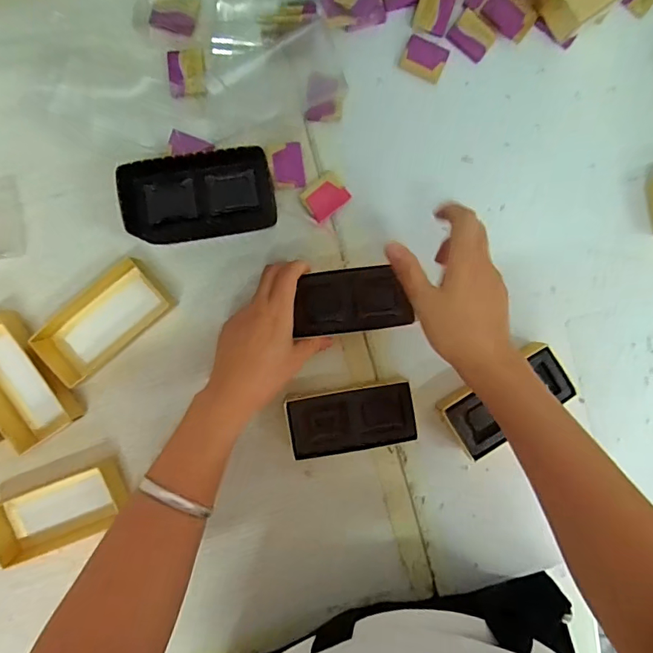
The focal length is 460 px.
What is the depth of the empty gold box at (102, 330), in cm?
41.7
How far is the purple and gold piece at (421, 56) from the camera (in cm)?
42.5
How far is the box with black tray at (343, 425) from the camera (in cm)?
42.8
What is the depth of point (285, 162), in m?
0.420
